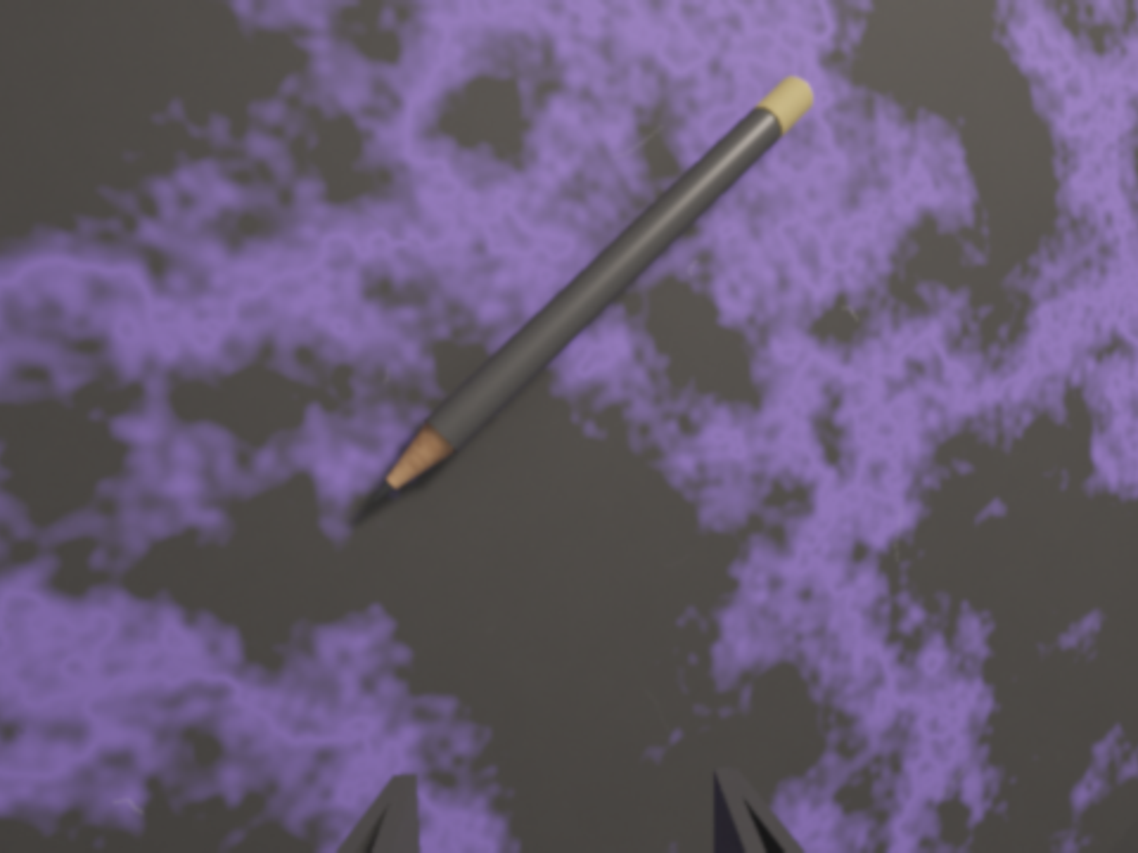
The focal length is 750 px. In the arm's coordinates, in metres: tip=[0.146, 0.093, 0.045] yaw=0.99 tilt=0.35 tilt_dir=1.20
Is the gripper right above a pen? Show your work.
Pen: pixel (601, 283)
Where the gripper would land: (456, 659)
Error right in the picture ≈ 0.031 m
Error up in the picture ≈ 0.079 m
Picture right, in the arm's axes = (cos(yaw), sin(yaw)) = (cos(0.99), sin(0.99)) = (0.549, 0.836)
Picture up, in the arm's axes = (-sin(yaw), cos(yaw)) = (-0.836, 0.549)
Move = error right × picture right + error up × picture up = 0.031 × (0.549, 0.836) + 0.079 × (-0.836, 0.549) = (-0.049, 0.069) m
Target = tip + move = (0.146, 0.093) + (-0.049, 0.069) = (0.097, 0.162) m
Distance to move = √((-0.049)² + 0.069²) = 0.085 m
Lined up (within 0.02 m)? 0.085 ≥ 0.02, so no
